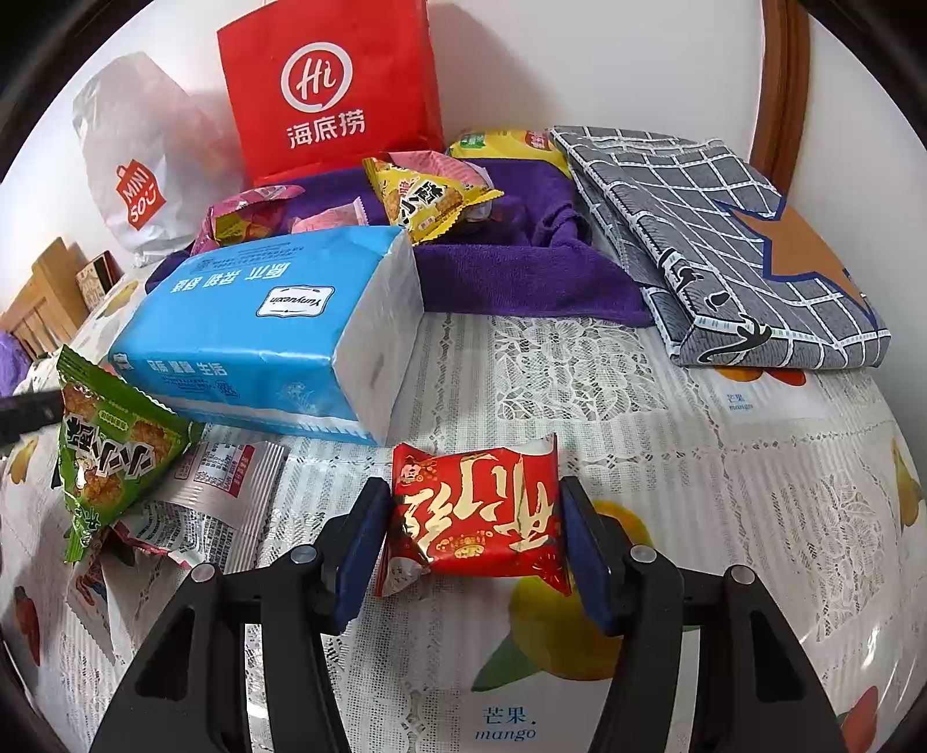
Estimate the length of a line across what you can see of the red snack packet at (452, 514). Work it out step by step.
Actual size ~ 5.0 cm
Endpoints: (392, 515), (558, 514)
Size in pixels = sqrt((558 - 392)**2 + (515 - 514)**2) = 166 px
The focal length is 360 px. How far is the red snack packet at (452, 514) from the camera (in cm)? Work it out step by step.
Depth = focal length * actual size / size in pixels = 360 * 5.0 / 166 = 10.8 cm
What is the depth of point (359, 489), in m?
0.128
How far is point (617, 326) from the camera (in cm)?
17.9
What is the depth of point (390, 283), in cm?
13.2
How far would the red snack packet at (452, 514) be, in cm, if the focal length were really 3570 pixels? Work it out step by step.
Depth = focal length * actual size / size in pixels = 3570 * 5.0 / 166 = 107.5 cm
